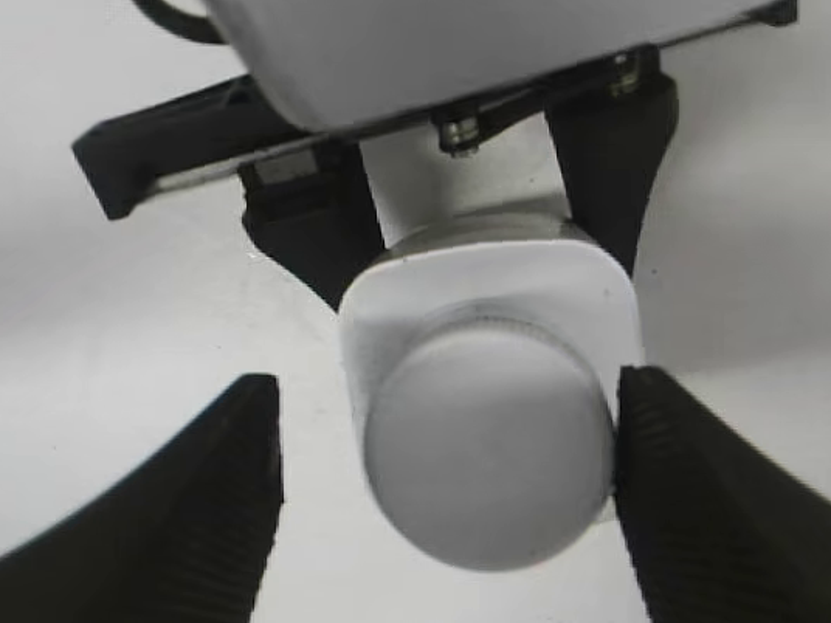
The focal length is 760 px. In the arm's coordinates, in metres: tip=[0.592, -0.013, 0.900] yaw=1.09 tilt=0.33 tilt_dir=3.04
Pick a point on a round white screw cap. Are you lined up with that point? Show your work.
Round white screw cap: pixel (487, 445)
Going straight down, the gripper lands at: (449, 428)
Gap right in the picture ≈ 0.006 m
Gap up in the picture ≈ -0.001 m
Picture right, in the arm's axes = (cos(yaw), sin(yaw)) = (cos(1.09), sin(1.09)) = (0.462, 0.887)
Picture up, in the arm's axes = (-sin(yaw), cos(yaw)) = (-0.887, 0.462)
Move = gap right × picture right + gap up × picture up = 0.006 × (0.462, 0.887) + (-0.001) × (-0.887, 0.462) = (0.004, 0.005) m
Target = tip + move = (0.592, -0.013) + (0.004, 0.005) = (0.596, -0.008) m
Length of the move = √(0.004² + 0.005²) = 0.006 m
Lined up (within 0.02 m)? 0.006 < 0.02, so yes
